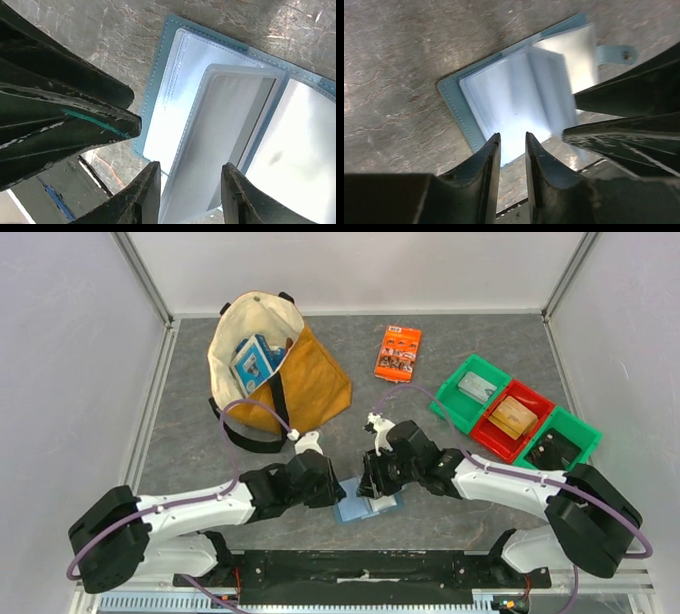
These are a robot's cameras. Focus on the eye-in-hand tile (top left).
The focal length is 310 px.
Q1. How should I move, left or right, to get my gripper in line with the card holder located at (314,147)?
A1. right

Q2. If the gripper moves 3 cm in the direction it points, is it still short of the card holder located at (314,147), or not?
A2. no

